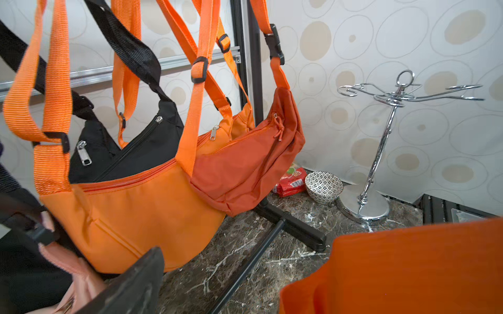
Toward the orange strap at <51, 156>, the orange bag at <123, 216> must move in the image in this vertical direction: up.
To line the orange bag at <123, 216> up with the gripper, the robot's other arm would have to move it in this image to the right.
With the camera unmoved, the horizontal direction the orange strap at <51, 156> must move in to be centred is right.
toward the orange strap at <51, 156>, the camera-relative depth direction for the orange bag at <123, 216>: closer
